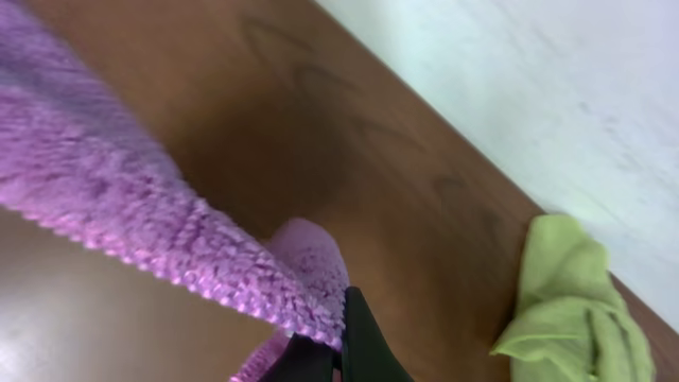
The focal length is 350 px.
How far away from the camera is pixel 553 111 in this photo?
0.43m

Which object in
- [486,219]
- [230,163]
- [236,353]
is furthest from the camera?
[486,219]

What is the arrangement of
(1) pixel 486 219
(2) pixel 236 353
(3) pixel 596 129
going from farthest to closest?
(1) pixel 486 219 > (3) pixel 596 129 > (2) pixel 236 353

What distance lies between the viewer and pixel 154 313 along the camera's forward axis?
329 mm

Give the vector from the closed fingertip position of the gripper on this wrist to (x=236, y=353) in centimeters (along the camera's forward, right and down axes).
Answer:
(24.7, -10.0, 13.0)

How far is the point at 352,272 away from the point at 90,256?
266mm

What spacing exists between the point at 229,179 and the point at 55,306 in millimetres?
193

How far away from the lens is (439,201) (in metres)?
0.47

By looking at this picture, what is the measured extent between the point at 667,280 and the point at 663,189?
19.0cm

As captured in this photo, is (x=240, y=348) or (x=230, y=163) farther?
(x=230, y=163)

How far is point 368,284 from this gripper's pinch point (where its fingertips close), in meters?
0.32

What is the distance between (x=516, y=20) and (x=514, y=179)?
24.3 cm

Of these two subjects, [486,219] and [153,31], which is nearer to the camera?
[153,31]

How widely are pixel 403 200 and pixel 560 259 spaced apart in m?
0.24

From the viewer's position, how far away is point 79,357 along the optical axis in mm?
303

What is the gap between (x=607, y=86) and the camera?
1.229ft

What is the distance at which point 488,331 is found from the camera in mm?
437

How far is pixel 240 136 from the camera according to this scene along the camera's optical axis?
401 millimetres

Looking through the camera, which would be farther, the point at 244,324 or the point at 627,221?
the point at 627,221

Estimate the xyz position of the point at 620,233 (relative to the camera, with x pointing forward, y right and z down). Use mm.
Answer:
(505, 420, 66)

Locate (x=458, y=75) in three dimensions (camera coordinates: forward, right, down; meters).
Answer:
(0.467, 0.167, -0.154)

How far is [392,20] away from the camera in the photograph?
1.520ft

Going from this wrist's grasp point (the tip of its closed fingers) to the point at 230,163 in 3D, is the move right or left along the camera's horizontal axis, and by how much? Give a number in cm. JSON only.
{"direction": "left", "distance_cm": 11.9}

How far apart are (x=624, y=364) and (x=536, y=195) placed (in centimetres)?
23.8

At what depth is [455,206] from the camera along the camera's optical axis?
0.47m

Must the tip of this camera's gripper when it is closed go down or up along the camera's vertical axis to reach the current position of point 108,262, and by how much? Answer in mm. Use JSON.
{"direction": "down", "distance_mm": 36}

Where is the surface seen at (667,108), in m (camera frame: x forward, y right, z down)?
(0.358, 0.348, -0.084)
